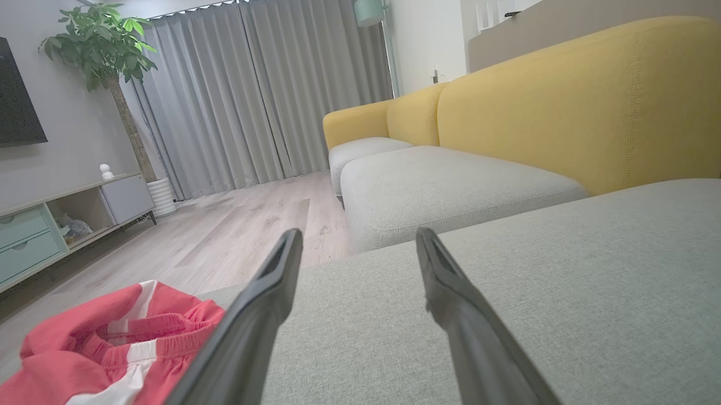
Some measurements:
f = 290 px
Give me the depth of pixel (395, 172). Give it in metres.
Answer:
~1.03 m
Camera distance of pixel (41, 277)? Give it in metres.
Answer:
~1.77 m
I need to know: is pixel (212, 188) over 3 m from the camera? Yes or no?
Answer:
yes
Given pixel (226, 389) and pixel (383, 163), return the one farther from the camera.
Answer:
pixel (383, 163)
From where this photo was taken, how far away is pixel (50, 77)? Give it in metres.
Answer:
~2.19 m
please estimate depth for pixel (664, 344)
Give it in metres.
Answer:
~0.20 m
